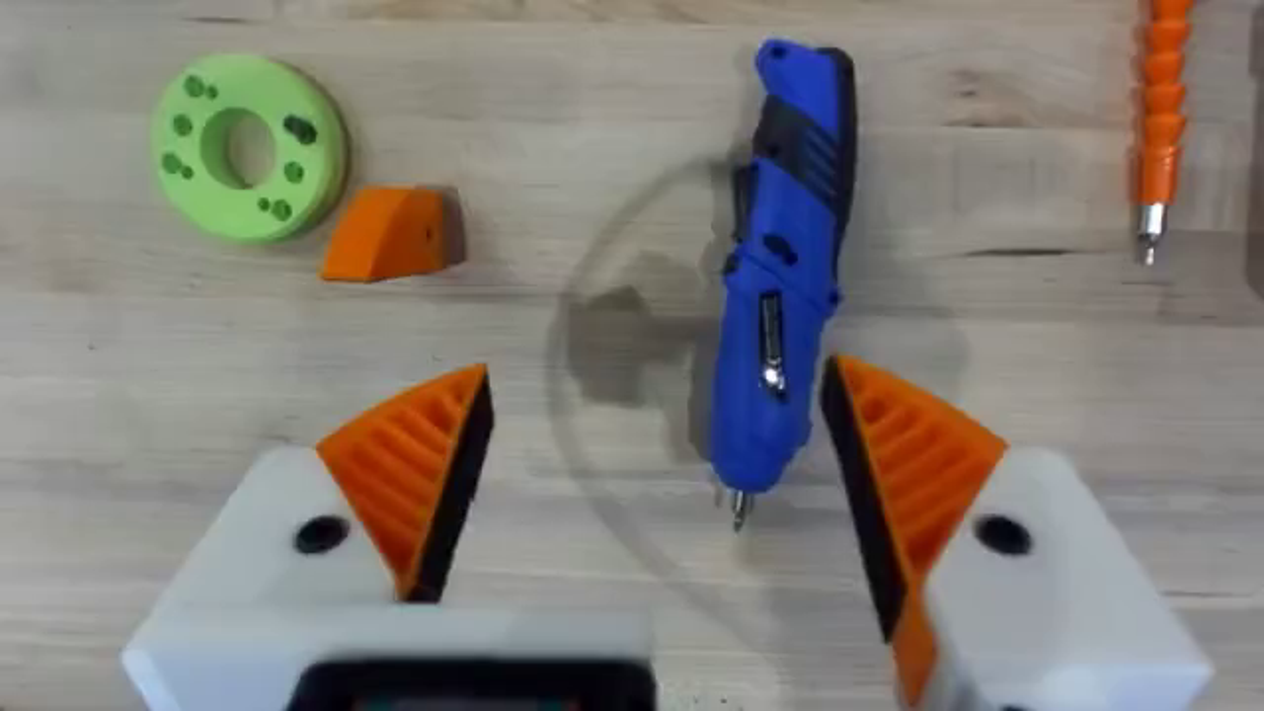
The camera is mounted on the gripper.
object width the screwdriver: 2 inches
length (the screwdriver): 8 inches
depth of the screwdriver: 13 inches
